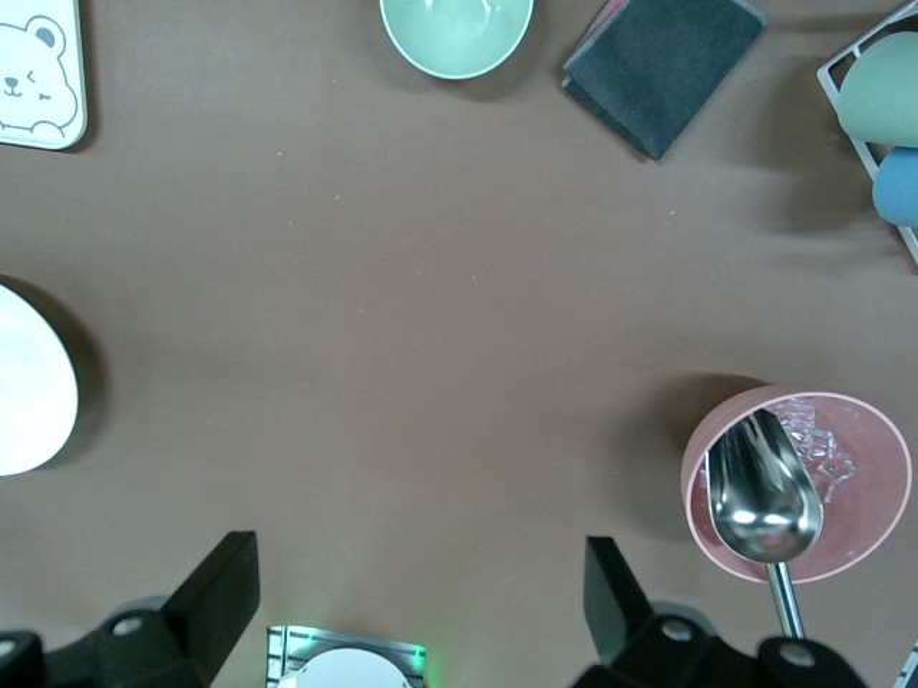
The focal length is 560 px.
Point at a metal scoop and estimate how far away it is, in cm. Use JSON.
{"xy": [766, 505], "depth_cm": 52.0}
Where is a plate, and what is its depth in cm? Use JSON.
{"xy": [36, 369], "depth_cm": 58.1}
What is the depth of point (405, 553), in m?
0.65
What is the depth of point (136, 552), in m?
0.66
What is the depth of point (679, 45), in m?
0.47
